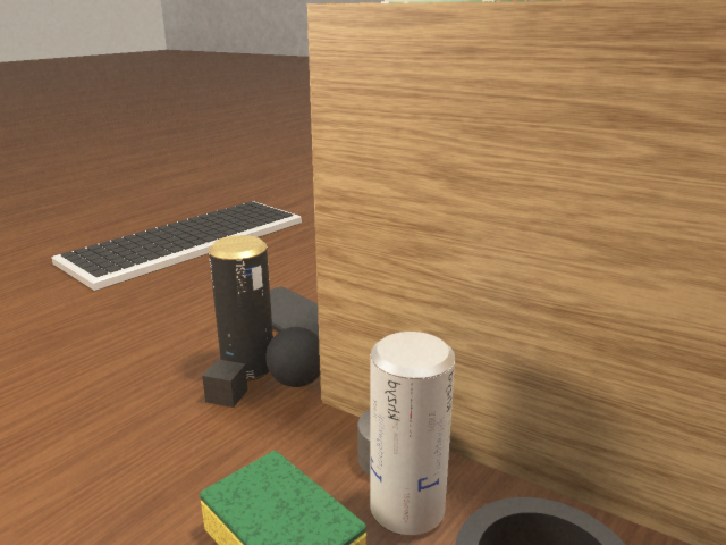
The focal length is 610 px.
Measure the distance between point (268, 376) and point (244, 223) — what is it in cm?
42.3

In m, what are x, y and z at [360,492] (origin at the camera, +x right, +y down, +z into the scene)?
(-0.002, 0.164, 0.458)

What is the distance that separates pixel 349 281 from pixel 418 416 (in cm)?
14.9

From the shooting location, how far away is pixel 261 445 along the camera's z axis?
1.657 feet

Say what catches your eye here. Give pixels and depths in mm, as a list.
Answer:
- can (410, 430): 380 mm
- cube (225, 383): 544 mm
- keyboard (169, 244): 884 mm
- ball (294, 357): 551 mm

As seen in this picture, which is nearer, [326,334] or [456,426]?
[456,426]

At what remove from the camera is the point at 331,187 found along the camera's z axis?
1.543 feet

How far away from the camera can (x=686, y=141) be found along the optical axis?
1.102ft

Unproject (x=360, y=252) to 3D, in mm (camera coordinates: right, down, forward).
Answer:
(-2, -15, 478)

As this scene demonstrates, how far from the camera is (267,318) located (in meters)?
0.577

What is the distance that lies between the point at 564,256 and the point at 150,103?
220.5 centimetres

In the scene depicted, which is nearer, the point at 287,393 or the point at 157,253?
the point at 287,393

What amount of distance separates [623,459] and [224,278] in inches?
13.67

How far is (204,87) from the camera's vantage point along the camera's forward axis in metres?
2.720

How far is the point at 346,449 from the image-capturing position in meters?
0.502

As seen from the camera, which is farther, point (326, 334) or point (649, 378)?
point (326, 334)

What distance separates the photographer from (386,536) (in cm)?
42.0

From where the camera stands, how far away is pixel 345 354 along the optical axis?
1.719ft
